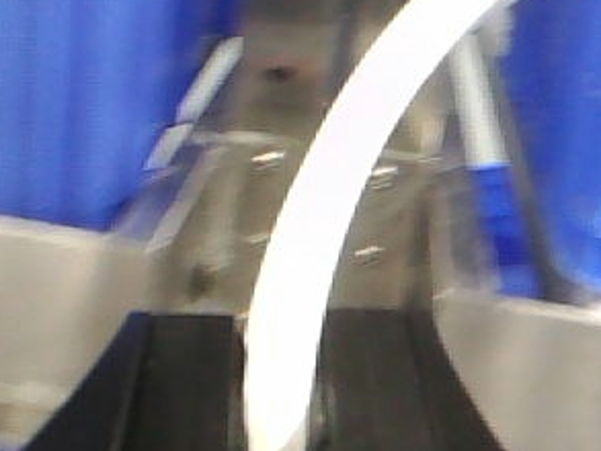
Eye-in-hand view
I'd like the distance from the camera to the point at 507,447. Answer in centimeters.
44
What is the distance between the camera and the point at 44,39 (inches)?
16
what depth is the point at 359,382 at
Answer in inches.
4
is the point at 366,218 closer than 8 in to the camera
no
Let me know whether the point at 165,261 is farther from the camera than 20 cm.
yes
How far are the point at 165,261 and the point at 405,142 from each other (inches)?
6
